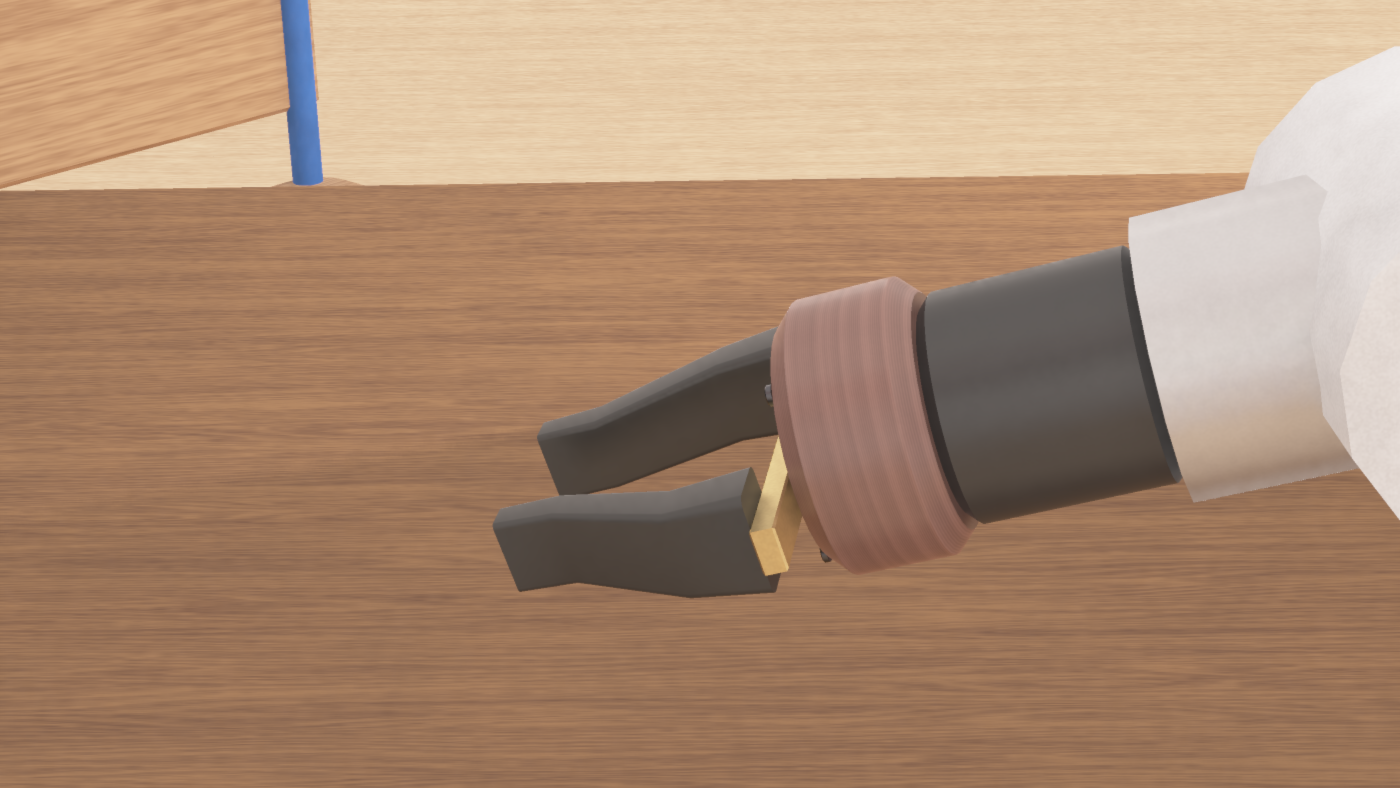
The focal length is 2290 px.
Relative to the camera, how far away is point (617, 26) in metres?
4.647

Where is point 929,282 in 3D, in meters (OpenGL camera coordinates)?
(0.123, 0.060, -1.229)

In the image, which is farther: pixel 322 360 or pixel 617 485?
pixel 322 360

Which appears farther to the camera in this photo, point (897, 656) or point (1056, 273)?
point (897, 656)

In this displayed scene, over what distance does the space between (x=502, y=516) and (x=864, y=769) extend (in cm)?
27.8

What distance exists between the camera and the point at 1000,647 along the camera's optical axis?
855 millimetres

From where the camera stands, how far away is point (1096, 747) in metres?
0.789

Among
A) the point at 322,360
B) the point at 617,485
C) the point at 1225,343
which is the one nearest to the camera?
the point at 1225,343

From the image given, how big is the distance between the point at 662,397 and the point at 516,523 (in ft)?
0.198

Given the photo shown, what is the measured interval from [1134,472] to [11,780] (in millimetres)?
445

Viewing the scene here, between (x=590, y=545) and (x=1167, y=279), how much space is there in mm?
143

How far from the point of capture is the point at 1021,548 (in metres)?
0.932

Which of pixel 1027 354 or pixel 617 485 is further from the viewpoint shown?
pixel 617 485

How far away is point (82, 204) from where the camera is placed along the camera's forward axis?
138.8 cm

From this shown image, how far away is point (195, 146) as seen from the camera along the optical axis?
389.5cm

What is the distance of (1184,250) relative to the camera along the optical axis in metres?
0.496

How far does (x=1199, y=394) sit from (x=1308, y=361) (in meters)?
0.024

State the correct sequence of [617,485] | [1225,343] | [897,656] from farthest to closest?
1. [897,656]
2. [617,485]
3. [1225,343]

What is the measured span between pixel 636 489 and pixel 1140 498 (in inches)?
8.48

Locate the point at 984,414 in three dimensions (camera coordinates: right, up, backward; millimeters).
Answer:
(63, -5, -506)

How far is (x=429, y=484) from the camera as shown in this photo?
1001 mm

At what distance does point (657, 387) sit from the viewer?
0.580 metres

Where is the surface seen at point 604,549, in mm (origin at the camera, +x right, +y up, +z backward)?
(-22, -36, -525)
